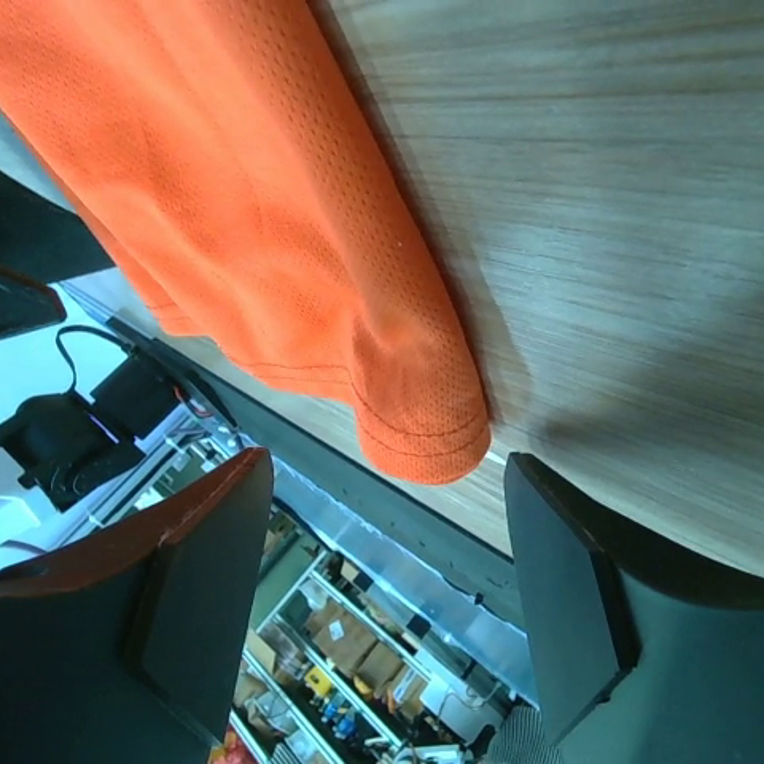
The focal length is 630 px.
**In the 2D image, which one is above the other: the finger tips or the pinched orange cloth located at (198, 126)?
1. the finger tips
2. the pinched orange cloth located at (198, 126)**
2. the pinched orange cloth located at (198, 126)

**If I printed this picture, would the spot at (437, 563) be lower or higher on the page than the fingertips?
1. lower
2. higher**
1. lower

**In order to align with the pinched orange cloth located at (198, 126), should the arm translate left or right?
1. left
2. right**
1. left

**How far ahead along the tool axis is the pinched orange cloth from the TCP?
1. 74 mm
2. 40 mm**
2. 40 mm

